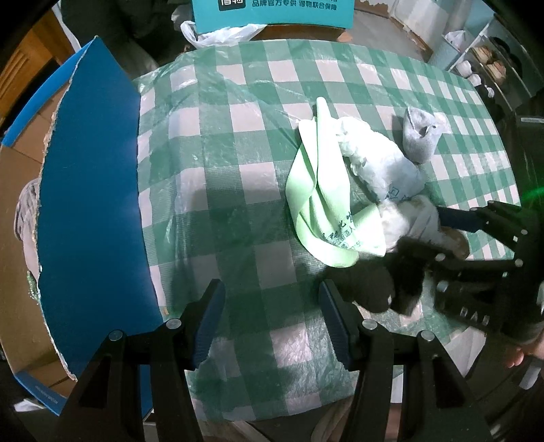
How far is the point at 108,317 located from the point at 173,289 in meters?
0.07

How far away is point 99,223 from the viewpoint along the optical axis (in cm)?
9.9

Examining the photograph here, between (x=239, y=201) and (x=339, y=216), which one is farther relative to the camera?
(x=239, y=201)

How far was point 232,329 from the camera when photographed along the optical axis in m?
0.14

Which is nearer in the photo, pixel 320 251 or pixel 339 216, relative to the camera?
pixel 339 216

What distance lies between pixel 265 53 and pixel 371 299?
0.27 metres

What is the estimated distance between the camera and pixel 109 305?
0.09m

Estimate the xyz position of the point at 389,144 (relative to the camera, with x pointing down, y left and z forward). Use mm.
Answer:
(-75, -104, 151)

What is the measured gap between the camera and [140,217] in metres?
0.16

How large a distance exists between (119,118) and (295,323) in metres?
0.24

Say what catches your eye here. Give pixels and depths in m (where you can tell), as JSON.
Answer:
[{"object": "black cloth", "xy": [374, 285], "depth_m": 0.135}, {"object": "green checked tablecloth", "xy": [238, 169], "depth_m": 0.168}, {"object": "white plastic bag", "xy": [377, 163], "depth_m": 0.156}, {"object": "grey garment", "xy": [25, 211]}, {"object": "light green bag", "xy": [320, 203], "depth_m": 0.147}, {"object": "grey sock", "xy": [420, 136], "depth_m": 0.166}]

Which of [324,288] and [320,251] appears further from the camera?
[320,251]

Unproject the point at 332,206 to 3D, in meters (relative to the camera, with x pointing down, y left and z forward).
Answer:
(-0.016, -0.042, 0.139)

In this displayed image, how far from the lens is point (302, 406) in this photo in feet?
0.43

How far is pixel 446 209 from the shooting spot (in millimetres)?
139

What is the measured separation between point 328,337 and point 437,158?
25.5 cm

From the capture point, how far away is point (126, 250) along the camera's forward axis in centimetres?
12.8

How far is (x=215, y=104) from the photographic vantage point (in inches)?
6.73
